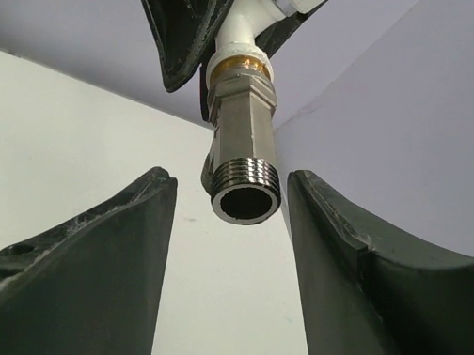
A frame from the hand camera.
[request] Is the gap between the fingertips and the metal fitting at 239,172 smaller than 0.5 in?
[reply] no
